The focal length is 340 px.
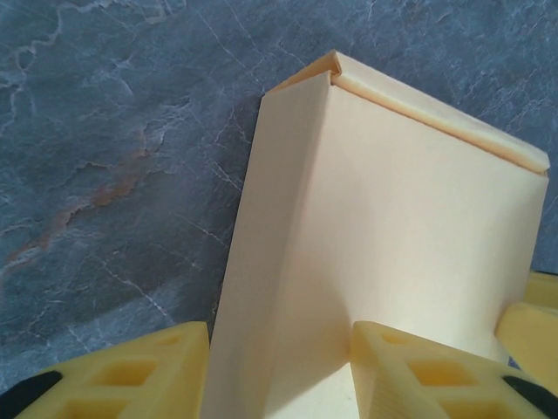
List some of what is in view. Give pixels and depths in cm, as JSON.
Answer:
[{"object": "box", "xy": [410, 227], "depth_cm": 9.8}]

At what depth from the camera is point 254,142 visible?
116 millimetres

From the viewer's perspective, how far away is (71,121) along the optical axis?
0.09 m

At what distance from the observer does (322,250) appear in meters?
0.09

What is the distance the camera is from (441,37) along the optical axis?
0.15 metres

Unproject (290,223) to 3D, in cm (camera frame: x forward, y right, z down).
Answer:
(8.4, 0.4, 0.3)

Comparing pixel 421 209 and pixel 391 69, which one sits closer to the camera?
pixel 421 209

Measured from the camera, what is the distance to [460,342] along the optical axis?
115mm

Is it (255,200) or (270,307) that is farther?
(255,200)

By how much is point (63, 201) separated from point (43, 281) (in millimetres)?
23

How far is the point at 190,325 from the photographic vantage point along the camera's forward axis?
0.09 meters

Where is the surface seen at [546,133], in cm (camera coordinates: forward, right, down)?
(19.3, 15.4, -4.4)

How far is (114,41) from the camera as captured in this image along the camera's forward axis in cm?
9.7

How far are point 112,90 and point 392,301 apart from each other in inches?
3.97

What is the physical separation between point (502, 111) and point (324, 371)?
0.16 metres

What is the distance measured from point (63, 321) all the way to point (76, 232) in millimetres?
26

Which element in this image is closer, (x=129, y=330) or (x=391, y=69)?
(x=129, y=330)

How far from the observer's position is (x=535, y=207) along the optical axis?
12.5 cm
